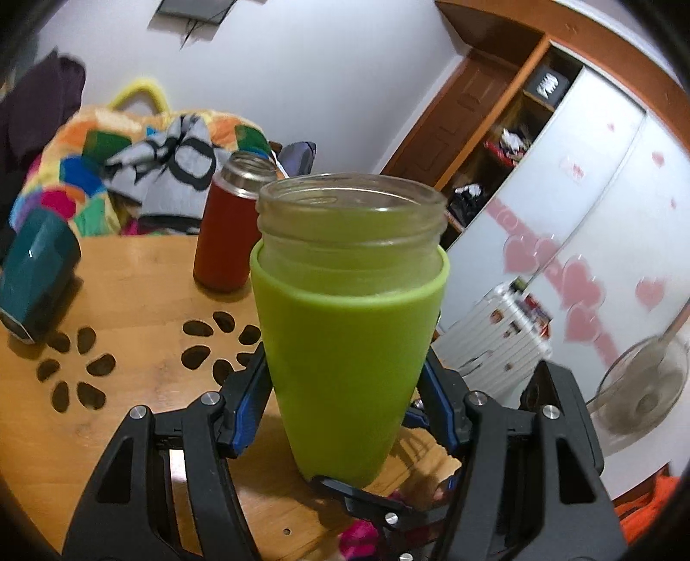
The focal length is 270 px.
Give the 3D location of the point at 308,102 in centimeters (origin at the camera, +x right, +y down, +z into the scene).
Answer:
(-26.4, -125.2, 157.6)

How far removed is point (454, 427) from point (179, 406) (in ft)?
0.57

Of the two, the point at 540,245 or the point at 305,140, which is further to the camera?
the point at 305,140

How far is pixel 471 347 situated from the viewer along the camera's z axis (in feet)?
3.06

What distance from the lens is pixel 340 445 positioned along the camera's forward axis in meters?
0.09

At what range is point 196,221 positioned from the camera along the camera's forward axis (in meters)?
0.36

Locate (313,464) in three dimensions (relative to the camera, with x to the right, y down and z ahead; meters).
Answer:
(-0.016, 0.093, 0.109)

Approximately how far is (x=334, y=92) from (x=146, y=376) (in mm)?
2046

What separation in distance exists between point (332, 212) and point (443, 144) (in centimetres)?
242.0

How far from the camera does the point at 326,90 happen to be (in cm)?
156.1

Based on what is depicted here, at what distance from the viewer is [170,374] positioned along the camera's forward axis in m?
0.16

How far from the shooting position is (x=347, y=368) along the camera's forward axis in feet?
0.21

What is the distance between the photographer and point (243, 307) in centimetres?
24.5

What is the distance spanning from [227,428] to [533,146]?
1599 mm

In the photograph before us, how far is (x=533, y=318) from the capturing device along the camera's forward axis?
0.80 meters

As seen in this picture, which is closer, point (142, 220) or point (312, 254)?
point (312, 254)

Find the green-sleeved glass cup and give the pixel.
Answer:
(349,311)

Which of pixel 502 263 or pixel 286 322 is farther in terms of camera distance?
pixel 502 263
